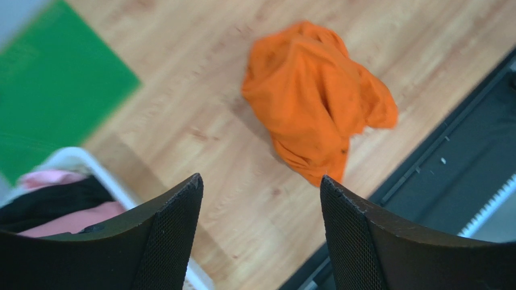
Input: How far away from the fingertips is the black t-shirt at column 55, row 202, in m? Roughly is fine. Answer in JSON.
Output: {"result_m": 0.36}
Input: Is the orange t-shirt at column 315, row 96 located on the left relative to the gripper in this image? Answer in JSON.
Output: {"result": false}
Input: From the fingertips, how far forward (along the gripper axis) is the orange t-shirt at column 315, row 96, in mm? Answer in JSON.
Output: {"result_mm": 215}
